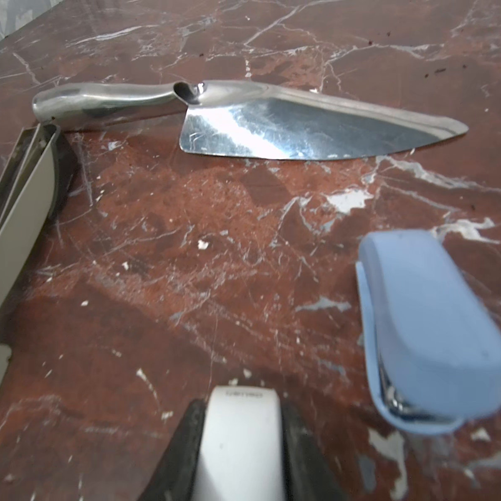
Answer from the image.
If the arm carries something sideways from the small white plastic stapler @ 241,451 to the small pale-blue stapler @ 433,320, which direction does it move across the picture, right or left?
right

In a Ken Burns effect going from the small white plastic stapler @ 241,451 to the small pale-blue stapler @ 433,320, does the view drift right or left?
right

